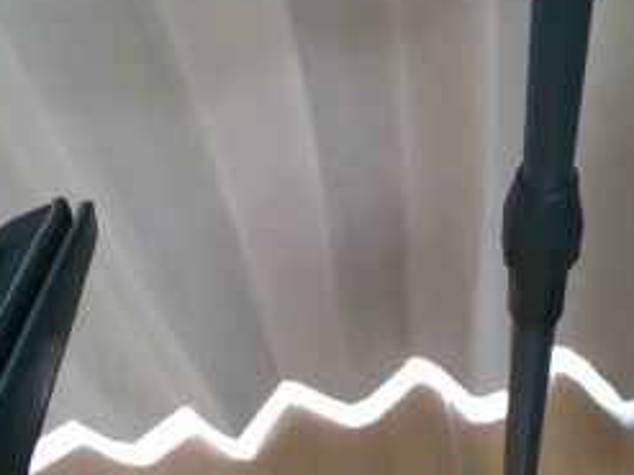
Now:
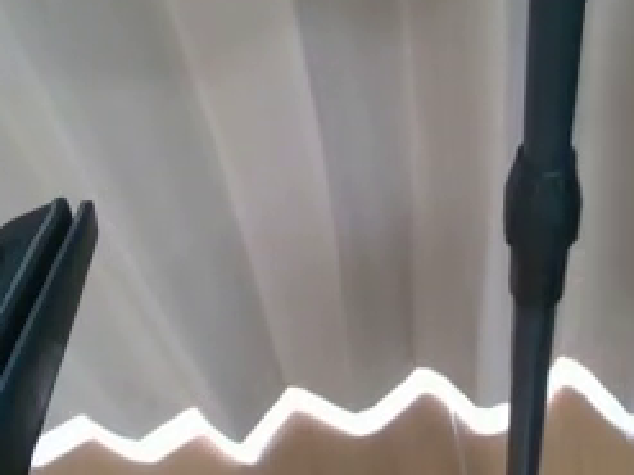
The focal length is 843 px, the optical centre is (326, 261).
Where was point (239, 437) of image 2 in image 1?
[235, 433]
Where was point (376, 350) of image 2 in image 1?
[369, 341]
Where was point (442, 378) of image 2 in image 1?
[436, 367]
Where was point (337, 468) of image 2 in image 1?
[333, 461]
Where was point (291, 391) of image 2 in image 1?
[285, 385]
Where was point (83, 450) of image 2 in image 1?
[76, 455]
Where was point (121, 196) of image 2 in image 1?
[117, 202]
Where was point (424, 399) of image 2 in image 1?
[419, 389]
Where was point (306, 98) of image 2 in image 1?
[299, 100]
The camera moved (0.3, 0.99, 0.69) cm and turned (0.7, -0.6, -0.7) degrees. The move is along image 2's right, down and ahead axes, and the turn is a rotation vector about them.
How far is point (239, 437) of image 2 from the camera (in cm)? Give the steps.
In image 1: (235, 433)
Lens distortion: small
Without the rotation = (235, 433) rotated by (-0.7, 0.6, 0.7) degrees = (242, 442)
Parallax in y = 442 - 437 = 5 px, too small to triangulate
Depth: about 116.2 cm
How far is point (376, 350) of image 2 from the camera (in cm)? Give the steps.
In image 1: (369, 341)
Lens distortion: small
Without the rotation = (369, 341) rotated by (-0.7, 0.6, 0.7) degrees = (377, 352)
Parallax in y = 352 - 350 = 2 px, too small to triangulate
Depth: about 104.1 cm
